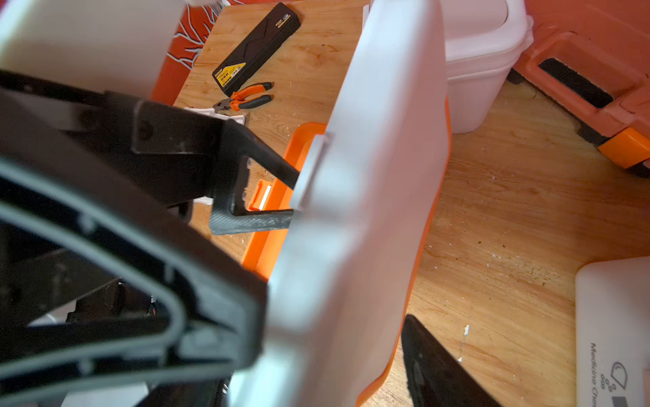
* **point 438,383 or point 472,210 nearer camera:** point 438,383
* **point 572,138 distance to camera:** 302 mm
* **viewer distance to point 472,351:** 279 mm
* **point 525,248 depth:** 288 mm
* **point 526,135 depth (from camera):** 322 mm
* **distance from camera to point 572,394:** 241 mm
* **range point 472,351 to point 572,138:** 291 mm
